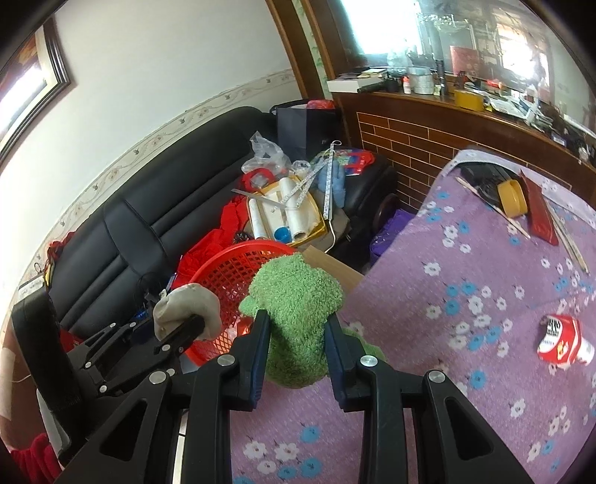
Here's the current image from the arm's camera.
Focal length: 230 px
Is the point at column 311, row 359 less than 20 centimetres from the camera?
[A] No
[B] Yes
B
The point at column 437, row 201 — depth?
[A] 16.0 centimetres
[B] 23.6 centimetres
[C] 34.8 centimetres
C
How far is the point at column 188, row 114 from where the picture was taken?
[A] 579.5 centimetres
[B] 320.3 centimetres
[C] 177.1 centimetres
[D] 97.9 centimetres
D
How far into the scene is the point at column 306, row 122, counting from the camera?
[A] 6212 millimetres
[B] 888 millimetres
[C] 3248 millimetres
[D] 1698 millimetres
B
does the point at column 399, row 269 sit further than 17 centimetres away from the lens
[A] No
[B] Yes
B
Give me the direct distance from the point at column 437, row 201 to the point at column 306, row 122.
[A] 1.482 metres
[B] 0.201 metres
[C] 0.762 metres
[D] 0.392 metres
C
